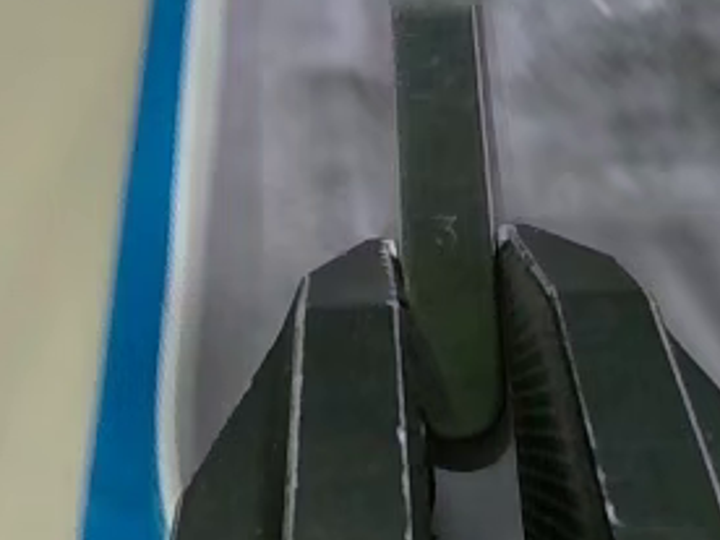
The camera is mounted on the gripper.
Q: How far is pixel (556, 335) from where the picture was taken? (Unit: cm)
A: Estimated at 8.1 cm.
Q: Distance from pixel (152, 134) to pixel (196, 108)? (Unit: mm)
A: It's about 5 mm.
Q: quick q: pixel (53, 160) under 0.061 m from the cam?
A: No
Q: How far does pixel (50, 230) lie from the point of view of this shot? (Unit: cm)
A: Its depth is about 10.1 cm.
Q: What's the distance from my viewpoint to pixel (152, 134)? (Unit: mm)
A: Maybe 100 mm.
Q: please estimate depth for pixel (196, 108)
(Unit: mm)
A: Pixel (196, 108) sits about 101 mm away.
